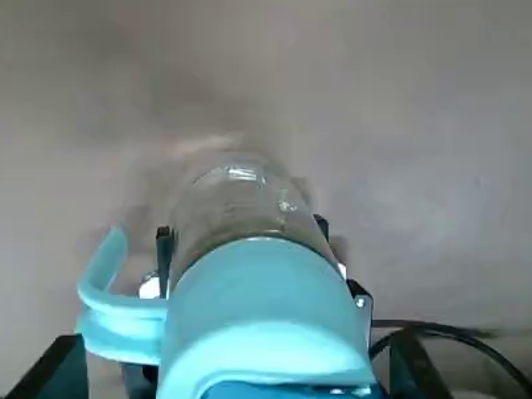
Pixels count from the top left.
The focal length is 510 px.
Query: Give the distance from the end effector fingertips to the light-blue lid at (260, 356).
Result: It's 2.7 cm.
